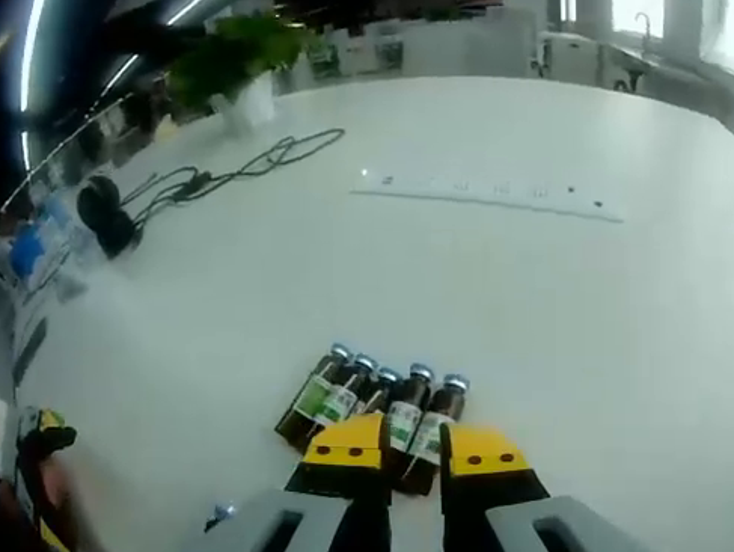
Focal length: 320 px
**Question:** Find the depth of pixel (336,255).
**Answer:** 28cm

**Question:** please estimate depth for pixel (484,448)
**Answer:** 8cm

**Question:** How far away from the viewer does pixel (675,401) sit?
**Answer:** 11cm

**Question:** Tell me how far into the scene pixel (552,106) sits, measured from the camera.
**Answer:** 46cm

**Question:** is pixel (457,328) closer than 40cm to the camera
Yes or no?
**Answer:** yes

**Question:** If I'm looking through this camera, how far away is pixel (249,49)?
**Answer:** 52cm

